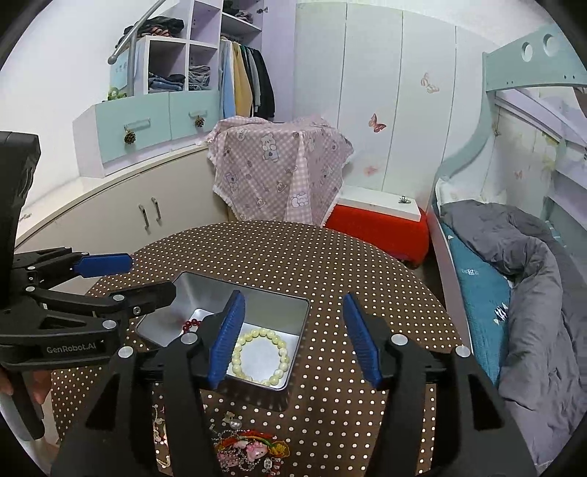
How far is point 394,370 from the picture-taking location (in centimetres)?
6.1

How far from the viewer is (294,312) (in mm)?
214

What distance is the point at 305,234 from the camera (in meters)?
0.418

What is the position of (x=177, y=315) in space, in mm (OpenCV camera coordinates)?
(-129, 85, 220)

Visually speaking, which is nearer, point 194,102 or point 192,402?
point 192,402

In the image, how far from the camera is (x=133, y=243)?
71.1 cm

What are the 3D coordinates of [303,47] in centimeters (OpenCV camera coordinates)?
(7.5, -136.5, 118.6)

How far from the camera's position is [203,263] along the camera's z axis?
0.341m

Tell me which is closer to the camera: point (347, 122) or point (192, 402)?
point (192, 402)

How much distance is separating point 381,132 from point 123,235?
5.186 ft

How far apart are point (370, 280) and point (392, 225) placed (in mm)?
1109

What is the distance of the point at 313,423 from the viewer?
153 millimetres

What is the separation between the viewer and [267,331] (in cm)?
23.4

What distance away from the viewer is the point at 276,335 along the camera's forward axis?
0.230 meters

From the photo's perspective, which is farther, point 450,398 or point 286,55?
point 286,55

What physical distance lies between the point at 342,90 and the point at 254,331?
5.213ft

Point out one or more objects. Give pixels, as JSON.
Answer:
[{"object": "pale yellow-green bead bracelet", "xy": [261, 356]}]

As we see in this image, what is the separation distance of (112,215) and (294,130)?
2.636 feet
